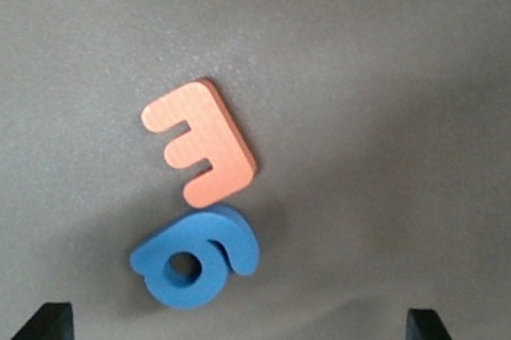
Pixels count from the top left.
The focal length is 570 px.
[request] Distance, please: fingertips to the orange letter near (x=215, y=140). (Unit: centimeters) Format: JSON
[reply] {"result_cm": 5.9}
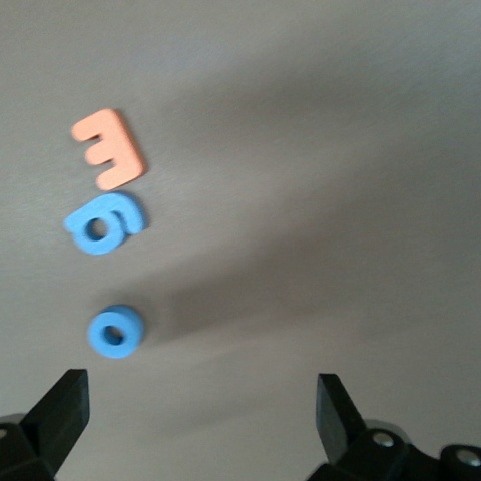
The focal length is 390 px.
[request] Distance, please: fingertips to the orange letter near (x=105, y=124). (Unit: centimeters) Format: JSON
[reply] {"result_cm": 12.1}
